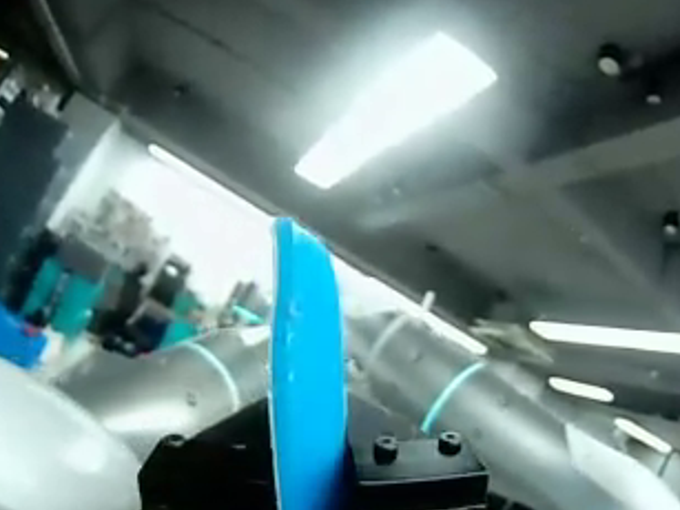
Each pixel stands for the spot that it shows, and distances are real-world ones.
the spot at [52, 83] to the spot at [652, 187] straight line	5.36 metres
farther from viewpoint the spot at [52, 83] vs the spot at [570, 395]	the spot at [570, 395]
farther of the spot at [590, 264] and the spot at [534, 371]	the spot at [534, 371]
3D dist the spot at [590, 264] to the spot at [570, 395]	2.74 metres
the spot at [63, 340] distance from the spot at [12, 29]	3.67 metres
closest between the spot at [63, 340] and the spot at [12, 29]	the spot at [63, 340]
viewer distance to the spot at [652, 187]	2.57 metres
